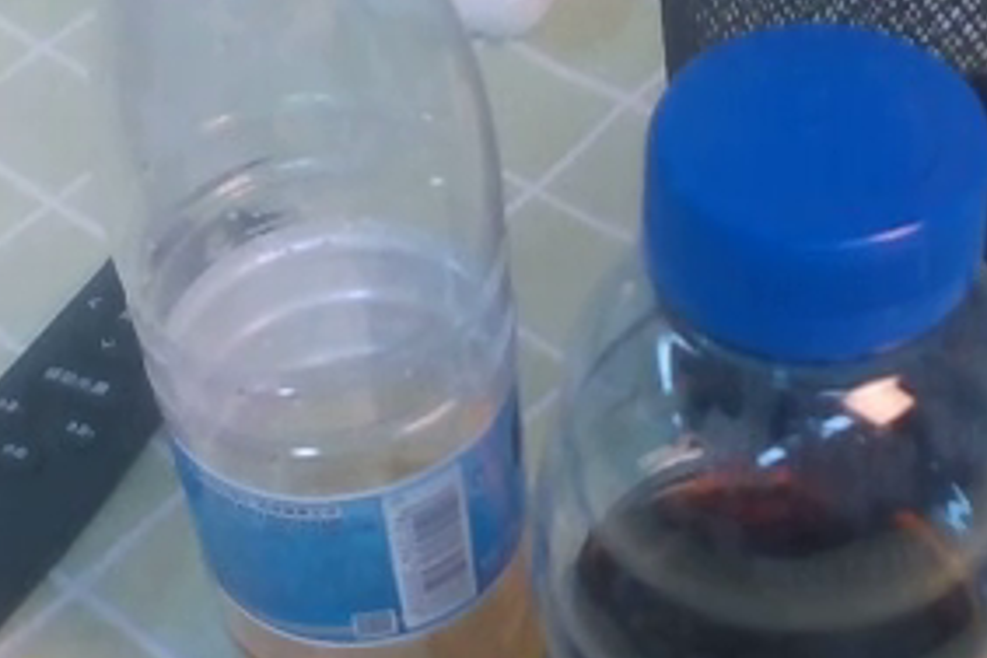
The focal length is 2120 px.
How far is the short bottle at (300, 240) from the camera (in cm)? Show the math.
Actual size ~ 6.0 cm
Edge pixels: (120, 268), (501, 210)
Size in pixels = sqrt((501 - 120)**2 + (268 - 210)**2) = 385 px
Depth = focal length * actual size / size in pixels = 2120 * 6.0 / 385 = 33.0 cm
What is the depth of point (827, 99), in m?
0.263
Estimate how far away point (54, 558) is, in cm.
47.7
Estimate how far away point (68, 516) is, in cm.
48.2
